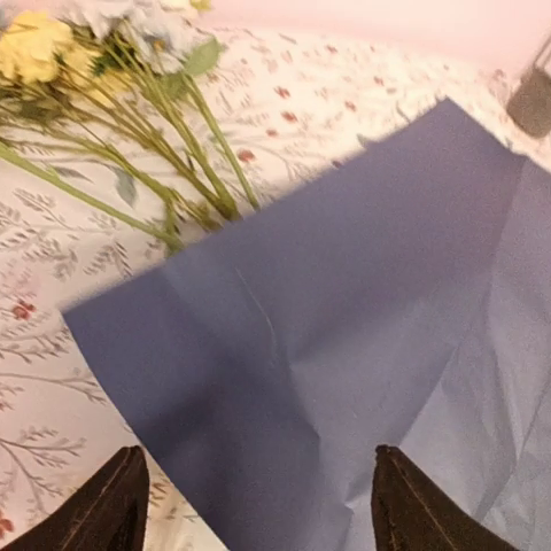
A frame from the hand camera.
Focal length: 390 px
<question>To back off from the yellow flower at column 28, row 48, should the gripper head left or right in the camera's view? Return JSON.</question>
<answer>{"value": "right"}</answer>
<question>Measuring each object's horizontal distance from the right edge of the image, which is closer, the green stem at column 196, row 94 or the yellow flower at column 28, row 48? Return JSON.</question>
<answer>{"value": "the green stem"}</answer>
